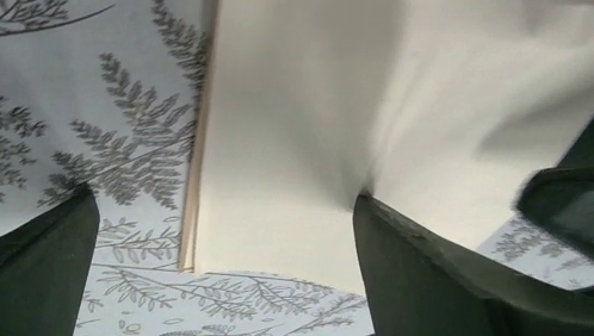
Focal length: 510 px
Input: closer one? pixel (186, 159) / pixel (261, 274)
Answer in a sentence.
Output: I'd say pixel (186, 159).
Input: Work out how far pixel (57, 186) is from the camera's viewpoint. (Unit: meters) Answer in a sentence.
Output: I'd estimate 0.14 metres.
Input: Say the depth of pixel (579, 235). (Unit: meters) Tell me briefly.
Output: Roughly 0.13 metres.
Input: How far back from the lens is pixel (404, 328)? (Unit: meters) Tell me briefly.
Output: 0.11 metres from the camera.
